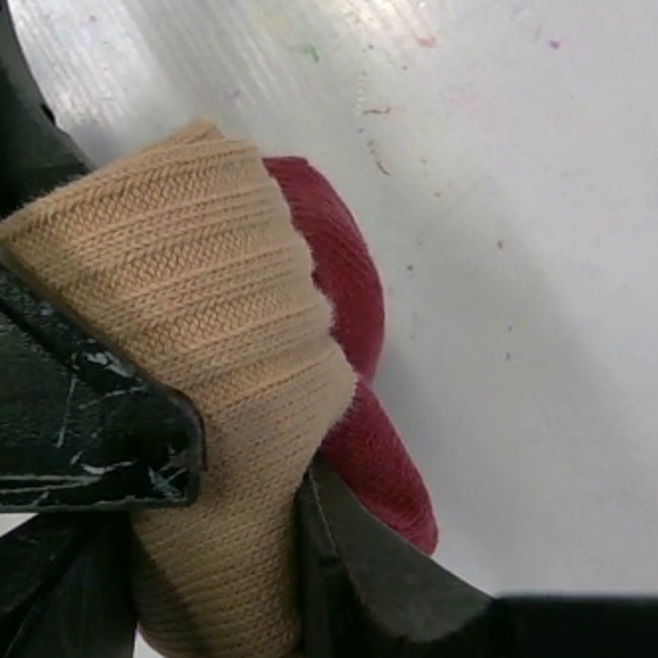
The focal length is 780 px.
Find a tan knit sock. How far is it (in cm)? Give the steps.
Location: (171, 246)
Edges: (120, 161), (300, 639)
Apparent size = sqrt((300 - 120)^2 + (639 - 161)^2) = 511 px
Actual size ≈ 7.8 cm
Depth = focal length * actual size / apparent size = 780 * 7.8 / 511 = 11.9 cm
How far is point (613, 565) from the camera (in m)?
0.288
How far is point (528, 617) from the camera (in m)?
0.038
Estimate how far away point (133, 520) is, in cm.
11.7
